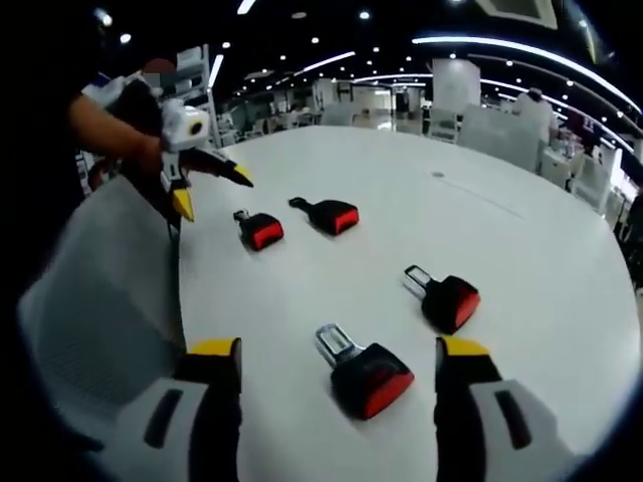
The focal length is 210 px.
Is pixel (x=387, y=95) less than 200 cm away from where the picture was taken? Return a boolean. false
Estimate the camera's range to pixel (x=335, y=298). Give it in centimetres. About 21.4 cm from the camera.
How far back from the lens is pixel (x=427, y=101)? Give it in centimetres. Approximately 430.3 cm.
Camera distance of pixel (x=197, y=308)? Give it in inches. It's roughly 8.3 in from the lens.
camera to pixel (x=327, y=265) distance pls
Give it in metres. I'd estimate 0.254 m.
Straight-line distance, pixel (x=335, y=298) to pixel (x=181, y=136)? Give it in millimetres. approx 312 mm
